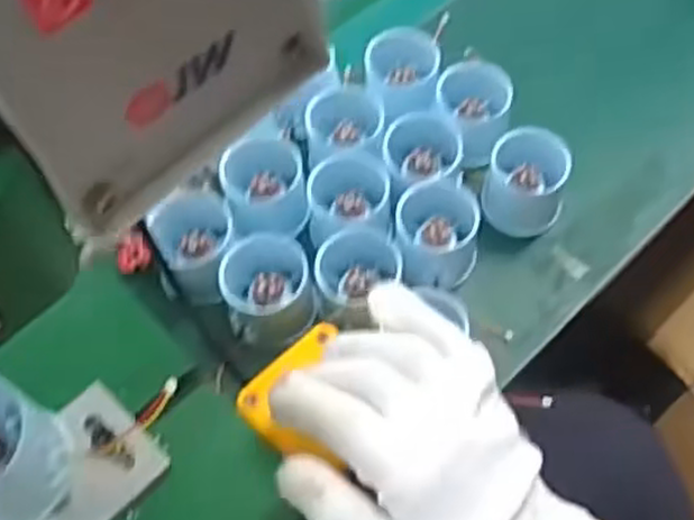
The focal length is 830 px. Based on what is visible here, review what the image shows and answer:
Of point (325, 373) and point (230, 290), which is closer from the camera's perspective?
point (325, 373)

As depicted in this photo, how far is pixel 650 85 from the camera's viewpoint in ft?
2.56

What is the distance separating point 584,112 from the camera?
0.82 metres

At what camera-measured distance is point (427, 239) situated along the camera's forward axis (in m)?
0.52

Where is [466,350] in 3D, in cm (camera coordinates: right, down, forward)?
(6.1, 4.6, 41.5)

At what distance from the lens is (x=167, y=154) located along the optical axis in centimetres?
21.7

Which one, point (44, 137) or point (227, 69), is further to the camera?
point (227, 69)

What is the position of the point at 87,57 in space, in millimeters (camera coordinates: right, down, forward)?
(-54, -43, 181)

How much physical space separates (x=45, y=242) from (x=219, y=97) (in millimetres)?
57

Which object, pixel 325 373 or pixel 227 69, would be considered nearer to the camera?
pixel 227 69

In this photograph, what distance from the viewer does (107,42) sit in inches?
7.15

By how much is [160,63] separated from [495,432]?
0.27 meters

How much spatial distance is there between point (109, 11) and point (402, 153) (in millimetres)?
391

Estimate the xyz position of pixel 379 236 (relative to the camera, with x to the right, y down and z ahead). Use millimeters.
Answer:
(21, -15, 506)

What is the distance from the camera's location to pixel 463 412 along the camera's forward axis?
390mm

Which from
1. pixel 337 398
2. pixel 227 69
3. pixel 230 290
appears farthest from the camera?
pixel 230 290

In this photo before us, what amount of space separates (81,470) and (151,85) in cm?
27.5

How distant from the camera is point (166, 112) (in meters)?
0.21

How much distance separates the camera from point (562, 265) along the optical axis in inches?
21.24

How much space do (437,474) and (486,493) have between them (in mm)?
25

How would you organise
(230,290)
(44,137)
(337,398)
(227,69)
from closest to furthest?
(44,137) → (227,69) → (337,398) → (230,290)

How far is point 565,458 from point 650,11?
0.47m

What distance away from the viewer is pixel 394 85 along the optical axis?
23.10 inches
